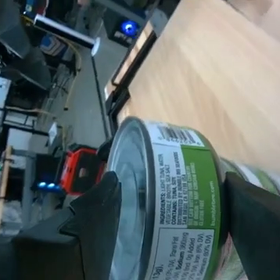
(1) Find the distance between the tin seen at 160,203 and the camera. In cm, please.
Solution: 8.8 cm from the camera.
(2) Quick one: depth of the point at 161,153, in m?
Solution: Depth: 0.096 m.
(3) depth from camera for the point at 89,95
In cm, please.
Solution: The camera is 373.7 cm from the point at 89,95.
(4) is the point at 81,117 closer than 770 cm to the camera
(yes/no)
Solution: yes
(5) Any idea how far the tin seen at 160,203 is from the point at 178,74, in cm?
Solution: Looks like 28.6 cm.
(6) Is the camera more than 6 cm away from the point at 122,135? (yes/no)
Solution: yes
